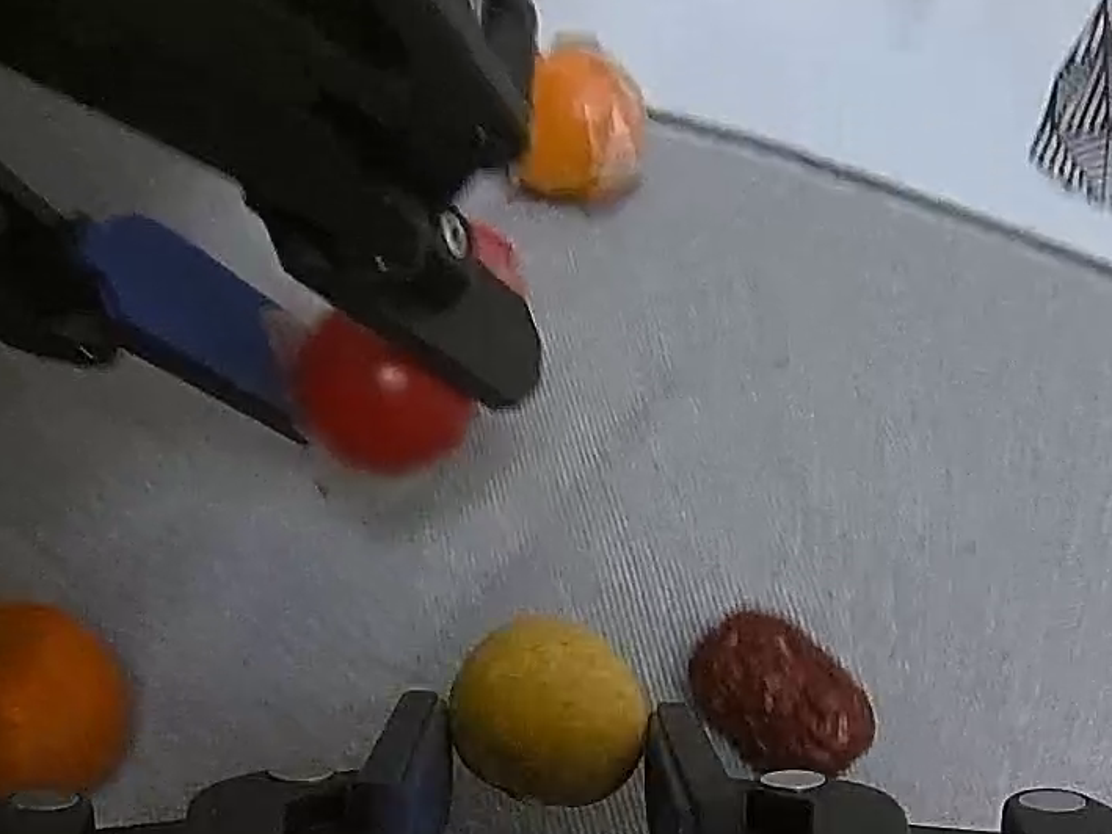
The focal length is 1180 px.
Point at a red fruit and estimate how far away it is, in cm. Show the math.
Position in the image: (364, 395)
Edges: (296, 354), (443, 457)
Size in pixels = sqrt((443 - 296)**2 + (457 - 354)**2) = 179 px
Physical size ~ 2.8 cm
Depth = focal length * physical size / size in pixels = 1180 * 2.8 / 179 = 18.5 cm
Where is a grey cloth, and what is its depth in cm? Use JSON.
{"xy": [1104, 543], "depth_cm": 21.9}
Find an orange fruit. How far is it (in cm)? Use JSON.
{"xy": [24, 699], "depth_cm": 17.5}
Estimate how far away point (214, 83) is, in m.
0.11
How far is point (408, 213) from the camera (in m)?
0.13
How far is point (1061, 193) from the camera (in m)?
0.29
